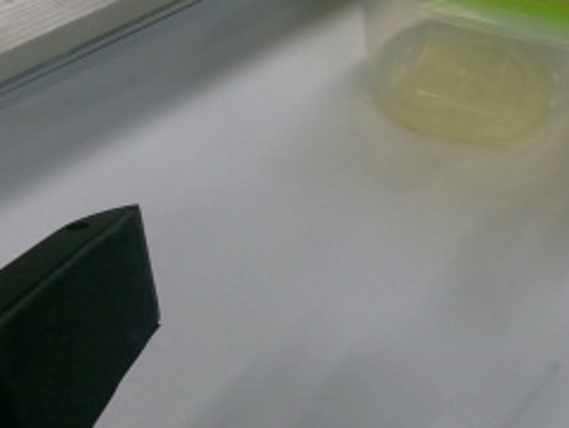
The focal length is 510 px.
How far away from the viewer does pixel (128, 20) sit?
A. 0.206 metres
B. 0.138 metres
A

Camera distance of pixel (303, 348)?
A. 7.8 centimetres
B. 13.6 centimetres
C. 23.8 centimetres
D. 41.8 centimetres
B

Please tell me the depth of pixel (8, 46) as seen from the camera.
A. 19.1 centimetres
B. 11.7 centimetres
A

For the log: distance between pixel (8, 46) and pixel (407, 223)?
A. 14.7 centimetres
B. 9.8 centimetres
A

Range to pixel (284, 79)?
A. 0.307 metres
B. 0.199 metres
B

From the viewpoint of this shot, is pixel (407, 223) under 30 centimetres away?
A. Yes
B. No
A

